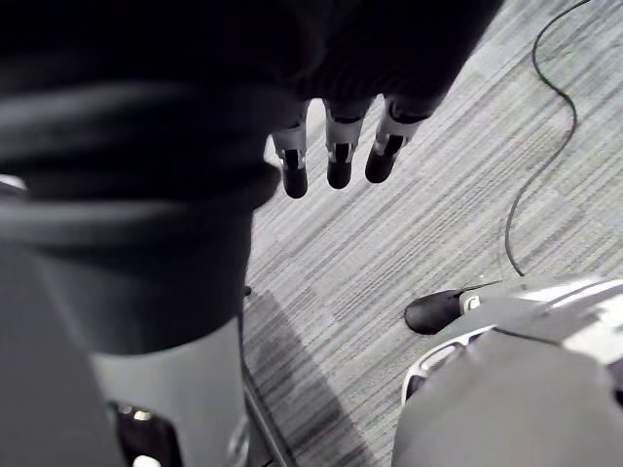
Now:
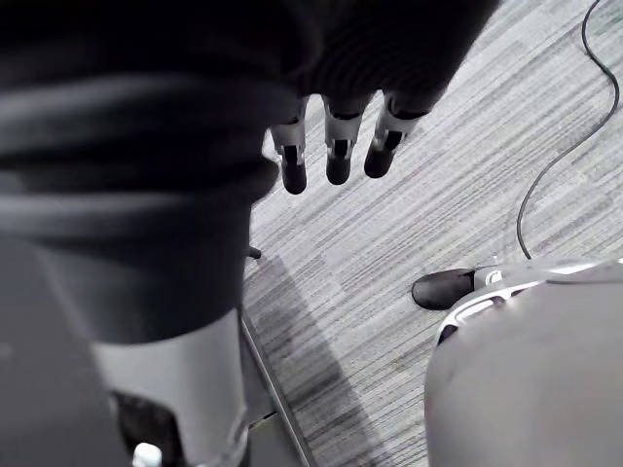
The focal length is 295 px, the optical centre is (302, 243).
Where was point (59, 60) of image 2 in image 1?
on the gripper
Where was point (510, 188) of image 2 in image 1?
[486, 208]
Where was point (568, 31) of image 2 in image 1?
[521, 60]
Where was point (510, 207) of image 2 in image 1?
[489, 226]
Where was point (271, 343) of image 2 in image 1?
[266, 384]
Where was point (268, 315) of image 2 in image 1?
[262, 354]
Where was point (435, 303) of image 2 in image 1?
[429, 327]
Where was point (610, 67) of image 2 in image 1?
[564, 89]
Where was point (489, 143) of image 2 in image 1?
[461, 167]
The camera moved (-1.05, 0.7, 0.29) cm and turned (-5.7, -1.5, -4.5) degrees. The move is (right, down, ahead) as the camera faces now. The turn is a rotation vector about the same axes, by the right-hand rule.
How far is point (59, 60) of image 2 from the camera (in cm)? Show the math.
Match in image 1: it moves with the camera, so can't triangulate
Depth ≈ 3.8 cm
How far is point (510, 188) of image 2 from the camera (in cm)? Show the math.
Match in image 1: (486, 208)
Lens distortion: small
With the camera's turn undone = (486, 208) rotated by (5.7, 1.5, 4.5) degrees = (503, 192)
Disparity in x = 503 - 510 = -7 px, too small to triangulate
Depth ≈ 56.9 cm
